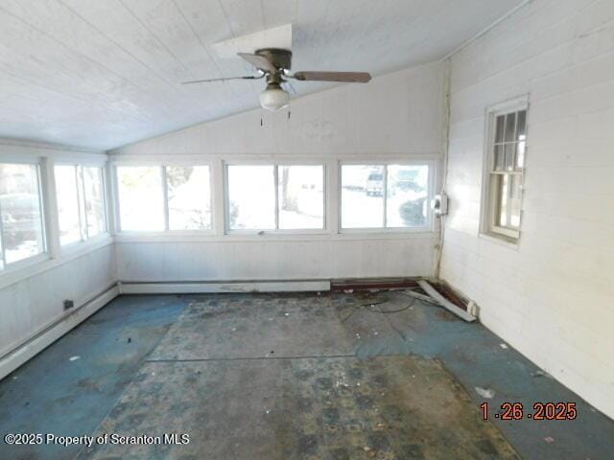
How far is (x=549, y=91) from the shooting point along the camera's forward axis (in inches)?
132

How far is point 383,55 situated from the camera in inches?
171

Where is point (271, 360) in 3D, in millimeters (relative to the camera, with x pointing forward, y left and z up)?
(3676, 343, -1283)

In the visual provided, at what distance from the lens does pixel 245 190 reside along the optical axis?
573 cm

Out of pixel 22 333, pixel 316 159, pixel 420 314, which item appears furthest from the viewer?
pixel 316 159

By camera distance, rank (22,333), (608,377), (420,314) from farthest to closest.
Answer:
(420,314) > (22,333) > (608,377)

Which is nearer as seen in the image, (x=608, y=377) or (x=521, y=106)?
(x=608, y=377)

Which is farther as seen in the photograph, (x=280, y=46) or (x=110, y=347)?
(x=110, y=347)

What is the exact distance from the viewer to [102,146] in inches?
197

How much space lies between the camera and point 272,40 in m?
2.74

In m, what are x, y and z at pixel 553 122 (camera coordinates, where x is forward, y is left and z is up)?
(3.31, -2.17, 0.95)

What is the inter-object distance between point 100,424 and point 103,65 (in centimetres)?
251

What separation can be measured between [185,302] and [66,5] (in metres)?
4.27

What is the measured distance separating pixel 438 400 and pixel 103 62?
3.41 meters

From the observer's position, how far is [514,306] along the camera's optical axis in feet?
12.8

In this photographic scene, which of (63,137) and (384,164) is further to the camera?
(384,164)

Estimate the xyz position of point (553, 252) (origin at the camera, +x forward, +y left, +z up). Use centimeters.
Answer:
(334, -219, -20)

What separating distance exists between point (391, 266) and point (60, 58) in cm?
494

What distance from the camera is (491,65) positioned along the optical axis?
433 centimetres

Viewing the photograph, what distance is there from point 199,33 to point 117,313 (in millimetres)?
3952

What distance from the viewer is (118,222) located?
18.7ft

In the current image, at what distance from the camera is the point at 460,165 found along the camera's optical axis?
5.13m

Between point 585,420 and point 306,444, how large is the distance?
6.79ft
